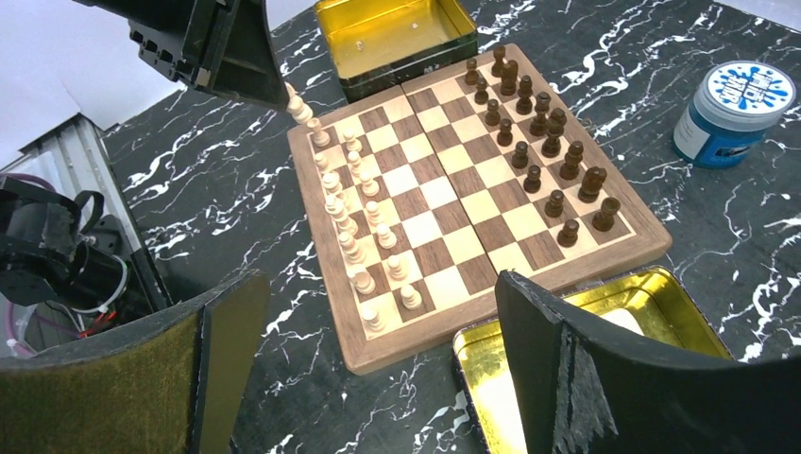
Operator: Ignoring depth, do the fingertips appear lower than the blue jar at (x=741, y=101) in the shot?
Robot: Yep
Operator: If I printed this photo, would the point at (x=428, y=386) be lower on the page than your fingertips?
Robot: Yep
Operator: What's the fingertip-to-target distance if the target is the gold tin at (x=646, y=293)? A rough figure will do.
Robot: Approx. 27 cm
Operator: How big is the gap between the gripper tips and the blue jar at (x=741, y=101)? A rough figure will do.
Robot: Approx. 36 cm
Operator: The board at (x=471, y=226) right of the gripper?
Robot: Yep
